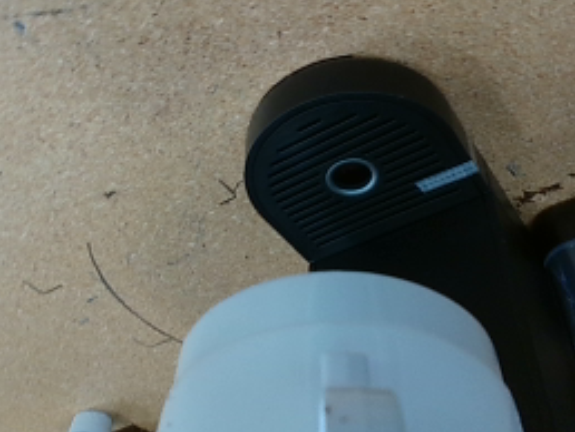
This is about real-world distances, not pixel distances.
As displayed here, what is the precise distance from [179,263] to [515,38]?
26.3 cm

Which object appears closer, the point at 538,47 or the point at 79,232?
the point at 538,47

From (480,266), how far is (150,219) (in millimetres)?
210

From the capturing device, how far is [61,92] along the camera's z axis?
0.37 meters

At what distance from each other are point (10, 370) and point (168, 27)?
380mm

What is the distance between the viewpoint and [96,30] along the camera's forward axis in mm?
338

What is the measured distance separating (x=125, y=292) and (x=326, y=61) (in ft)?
0.81

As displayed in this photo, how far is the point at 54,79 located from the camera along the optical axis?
36.0cm

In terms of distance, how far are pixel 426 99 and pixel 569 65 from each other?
0.257 feet

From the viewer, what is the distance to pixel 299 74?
35.1cm

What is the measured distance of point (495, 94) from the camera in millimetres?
365

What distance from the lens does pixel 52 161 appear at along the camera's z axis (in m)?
0.40

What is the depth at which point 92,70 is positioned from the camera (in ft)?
1.17

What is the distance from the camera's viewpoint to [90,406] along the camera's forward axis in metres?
0.64

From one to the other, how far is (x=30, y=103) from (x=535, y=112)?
27.6 cm

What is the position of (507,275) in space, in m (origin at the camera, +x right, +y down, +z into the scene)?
(0.110, 0.030, 0.342)

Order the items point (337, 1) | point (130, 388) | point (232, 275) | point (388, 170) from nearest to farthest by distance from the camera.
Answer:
point (337, 1) → point (388, 170) → point (232, 275) → point (130, 388)

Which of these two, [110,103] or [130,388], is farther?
[130,388]

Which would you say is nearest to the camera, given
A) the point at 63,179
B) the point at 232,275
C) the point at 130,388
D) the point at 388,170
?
the point at 388,170

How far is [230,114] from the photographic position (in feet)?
1.24

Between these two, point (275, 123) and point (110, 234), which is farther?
point (110, 234)

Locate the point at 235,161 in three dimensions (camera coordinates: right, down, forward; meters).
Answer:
(-0.031, -0.032, 0.403)

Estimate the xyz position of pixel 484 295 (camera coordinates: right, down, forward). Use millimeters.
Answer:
(98, 39, 341)
